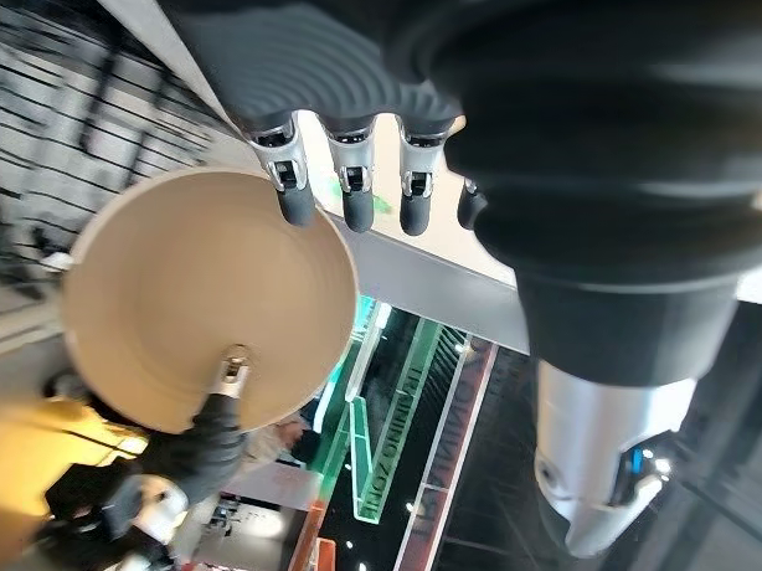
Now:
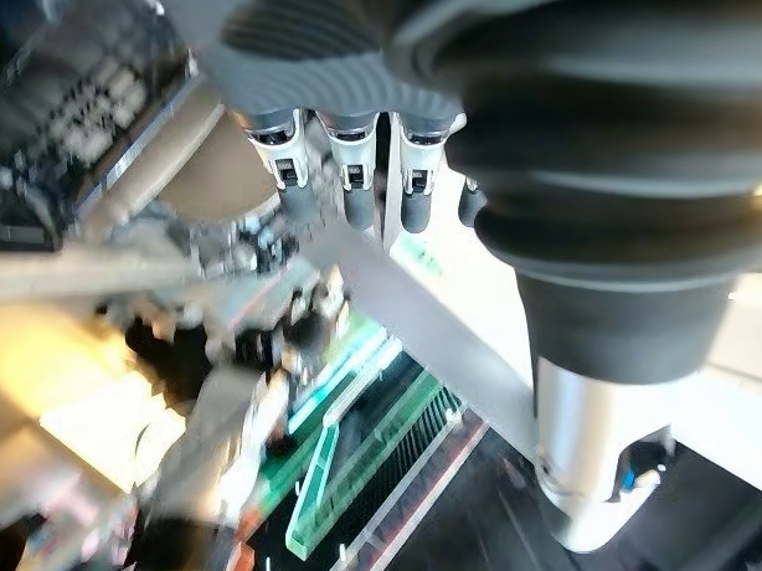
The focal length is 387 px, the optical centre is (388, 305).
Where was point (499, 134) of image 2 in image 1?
on the gripper
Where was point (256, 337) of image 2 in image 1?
moved
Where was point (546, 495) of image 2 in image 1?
on the gripper
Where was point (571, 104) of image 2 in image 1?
on the gripper
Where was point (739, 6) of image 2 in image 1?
on the gripper
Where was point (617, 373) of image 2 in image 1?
on the gripper
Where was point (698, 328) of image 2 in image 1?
on the gripper
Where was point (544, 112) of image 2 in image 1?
on the gripper
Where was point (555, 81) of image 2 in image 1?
on the gripper
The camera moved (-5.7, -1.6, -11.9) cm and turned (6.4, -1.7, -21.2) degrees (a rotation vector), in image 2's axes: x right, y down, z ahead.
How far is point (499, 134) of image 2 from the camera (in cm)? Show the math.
In image 1: it moves with the camera, so can't triangulate
Estimated depth ≈ 6.0 cm
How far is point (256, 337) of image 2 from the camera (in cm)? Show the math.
In image 1: it moved, so can't triangulate
Estimated depth ≈ 35.7 cm
